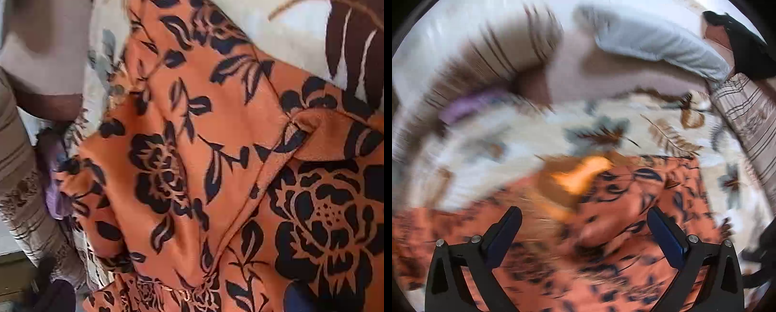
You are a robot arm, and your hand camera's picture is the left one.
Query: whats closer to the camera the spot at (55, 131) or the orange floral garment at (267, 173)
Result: The orange floral garment at (267, 173)
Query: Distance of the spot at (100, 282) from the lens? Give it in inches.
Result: About 27.6 inches
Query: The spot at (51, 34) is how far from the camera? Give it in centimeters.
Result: About 44.4 centimeters
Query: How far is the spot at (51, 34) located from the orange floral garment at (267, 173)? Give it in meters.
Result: About 0.474 meters
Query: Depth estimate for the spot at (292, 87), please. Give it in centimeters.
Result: About 12.0 centimeters
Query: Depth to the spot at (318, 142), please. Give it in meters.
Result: About 0.111 meters
